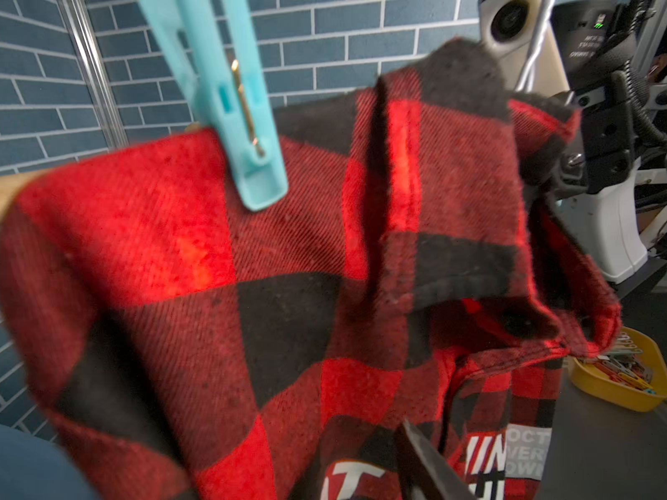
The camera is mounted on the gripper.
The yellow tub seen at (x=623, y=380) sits 732 mm from the camera.
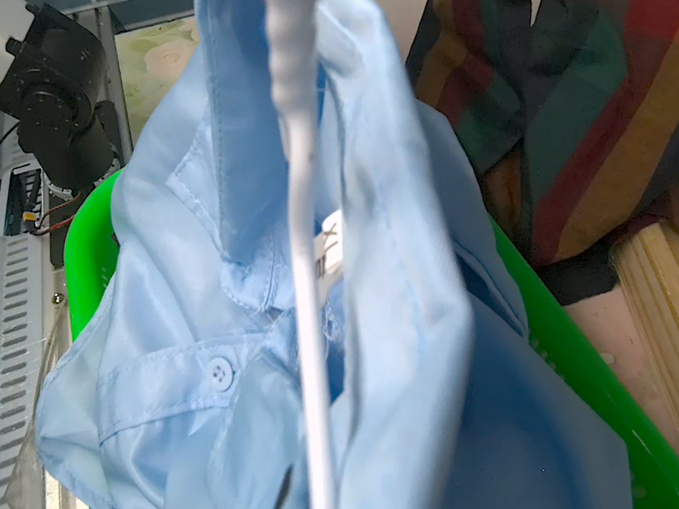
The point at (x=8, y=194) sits 489 mm from the camera.
